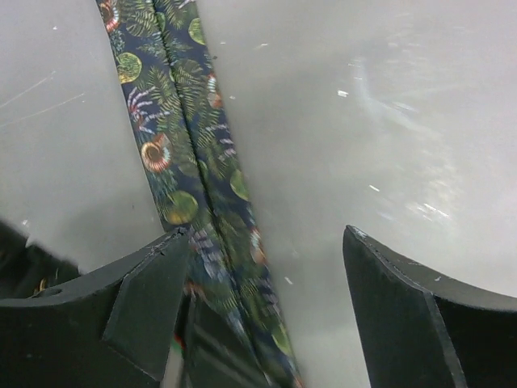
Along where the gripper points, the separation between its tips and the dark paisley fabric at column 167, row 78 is 7.6 centimeters.
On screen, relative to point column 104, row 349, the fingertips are higher.
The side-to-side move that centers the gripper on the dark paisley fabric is 5.3 centimeters to the left.
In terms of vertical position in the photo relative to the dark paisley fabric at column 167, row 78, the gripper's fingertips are further down.
